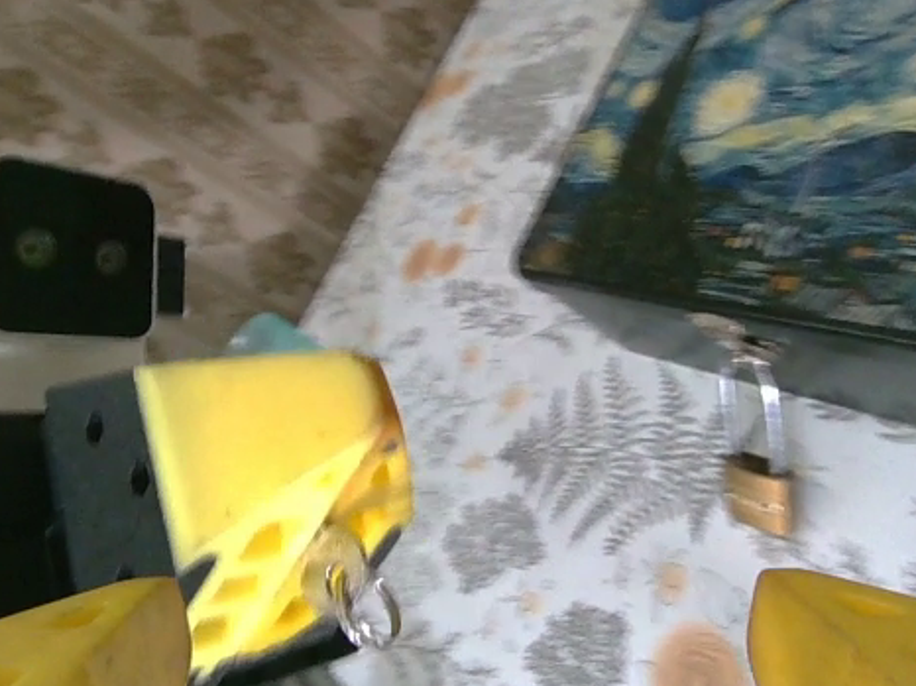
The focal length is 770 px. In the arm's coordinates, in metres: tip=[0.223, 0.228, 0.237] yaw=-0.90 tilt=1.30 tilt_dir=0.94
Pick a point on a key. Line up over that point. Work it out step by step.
Key: pixel (352, 598)
Spot straight below the gripper: below the picture
Offset right in the picture ≈ -0.037 m
Offset up in the picture ≈ 0.016 m
Picture right, in the arm's axes = (cos(yaw), sin(yaw)) = (cos(-0.90), sin(-0.90)) = (0.622, -0.783)
Picture up, in the arm's axes = (-sin(yaw), cos(yaw)) = (0.783, 0.622)
Move = offset right × picture right + offset up × picture up = -0.037 × (0.622, -0.783) + 0.016 × (0.783, 0.622) = (-0.010, 0.039) m
Target = tip + move = (0.223, 0.228) + (-0.010, 0.039) = (0.213, 0.267) m
Distance to move = √((-0.010)² + 0.039²) = 0.040 m
Lined up already (within 0.02 m)? 0.040 ≥ 0.02, so no
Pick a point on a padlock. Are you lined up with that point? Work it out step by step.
Padlock: pixel (761, 486)
Spot straight below the gripper: below the picture
Offset right in the picture ≈ -0.034 m
Offset up in the picture ≈ 0.112 m
Picture right, in the arm's axes = (cos(yaw), sin(yaw)) = (cos(-0.90), sin(-0.90)) = (0.622, -0.783)
Picture up, in the arm's axes = (-sin(yaw), cos(yaw)) = (0.783, 0.622)
Move = offset right × picture right + offset up × picture up = -0.034 × (0.622, -0.783) + 0.112 × (0.783, 0.622) = (0.067, 0.096) m
Target = tip + move = (0.223, 0.228) + (0.067, 0.096) = (0.290, 0.324) m
Distance to move = √(0.067² + 0.096²) = 0.117 m
Lined up (within 0.02 m)? 0.117 ≥ 0.02, so no
